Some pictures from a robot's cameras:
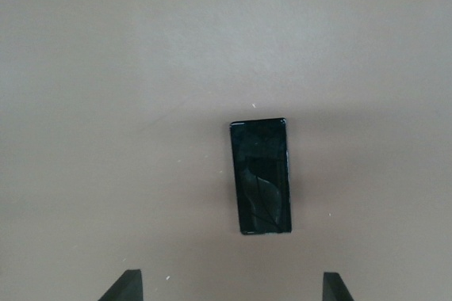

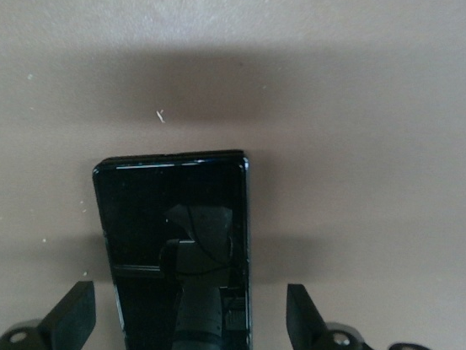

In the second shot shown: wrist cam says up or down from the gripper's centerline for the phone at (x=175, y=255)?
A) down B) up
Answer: B) up
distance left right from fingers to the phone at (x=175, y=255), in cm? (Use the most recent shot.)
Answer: left 0.8 cm
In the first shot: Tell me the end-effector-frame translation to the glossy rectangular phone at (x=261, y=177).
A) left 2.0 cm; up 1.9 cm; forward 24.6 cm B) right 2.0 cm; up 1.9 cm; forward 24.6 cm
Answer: B) right 2.0 cm; up 1.9 cm; forward 24.6 cm
